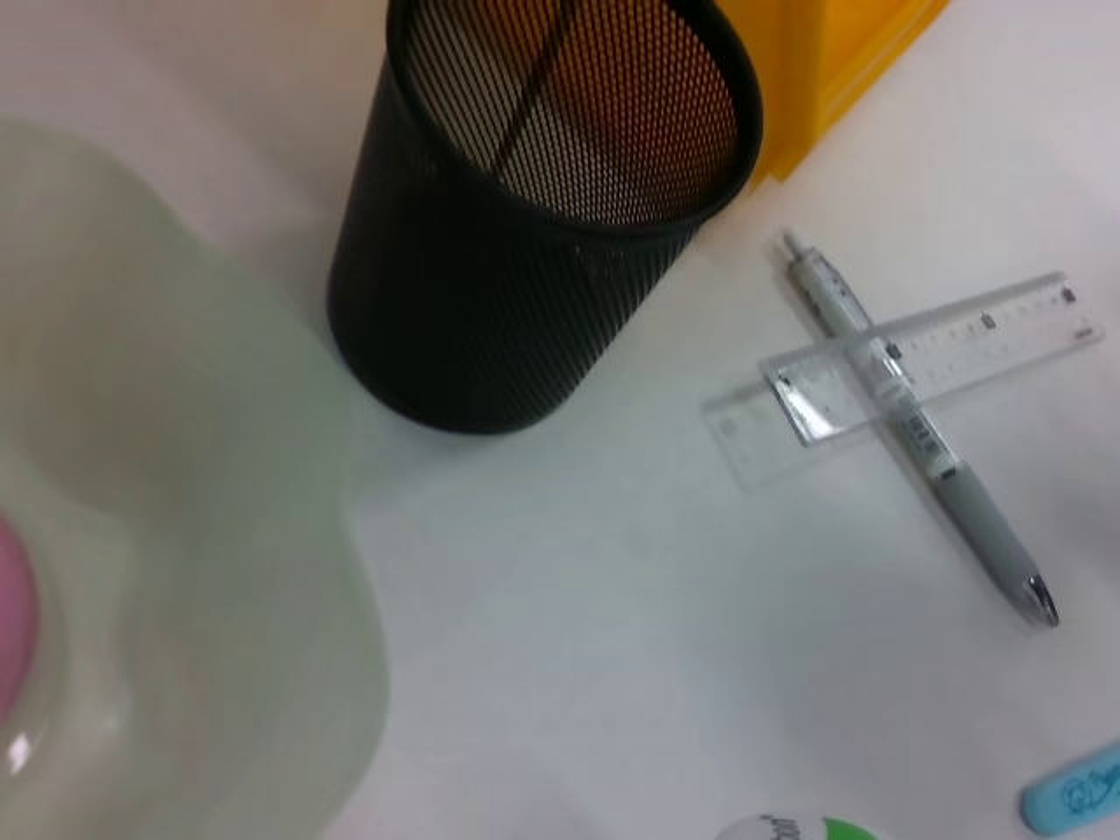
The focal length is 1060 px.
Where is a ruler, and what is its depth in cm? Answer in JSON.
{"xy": [912, 368], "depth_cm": 34.8}
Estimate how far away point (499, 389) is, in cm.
27.6
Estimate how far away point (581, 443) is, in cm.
30.9
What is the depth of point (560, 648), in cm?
28.2
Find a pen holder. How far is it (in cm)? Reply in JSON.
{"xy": [524, 230], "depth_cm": 21.0}
